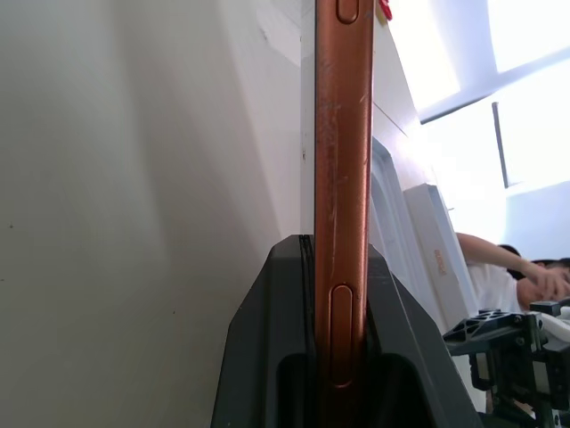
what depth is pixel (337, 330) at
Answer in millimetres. 60 mm
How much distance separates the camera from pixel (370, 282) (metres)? 0.071 m
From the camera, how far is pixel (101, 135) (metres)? 0.097 m
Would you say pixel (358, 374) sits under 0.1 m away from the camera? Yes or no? Yes
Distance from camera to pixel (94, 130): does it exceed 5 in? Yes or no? No
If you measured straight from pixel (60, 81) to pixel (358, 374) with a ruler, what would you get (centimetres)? 10.1 cm
